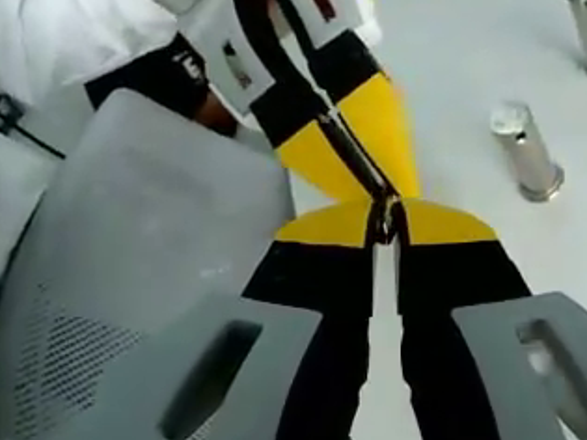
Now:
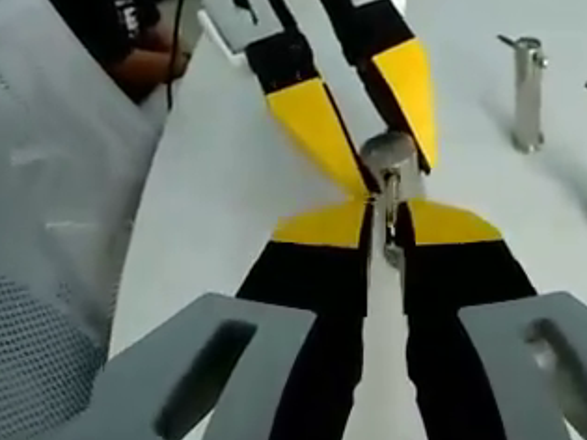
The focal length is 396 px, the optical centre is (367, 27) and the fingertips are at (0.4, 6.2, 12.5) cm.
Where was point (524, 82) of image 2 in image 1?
[583, 24]
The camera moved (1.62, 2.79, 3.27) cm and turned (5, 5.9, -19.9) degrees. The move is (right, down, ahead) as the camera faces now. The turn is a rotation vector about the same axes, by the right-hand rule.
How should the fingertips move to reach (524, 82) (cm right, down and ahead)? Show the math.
In image 1: (583, 24)
Lens distortion: too large to triangulate
Depth by eye ≈ 17.9 cm
Right of the camera ≈ 7.5 cm
Down from the camera ≈ 2.7 cm
From the fingertips = (right, down, depth) - fingertips = (7.5, 2.7, 17.9) - (0.4, 6.2, 12.5) = (7.1, -3.5, 5.4) cm
Between the fingers? no
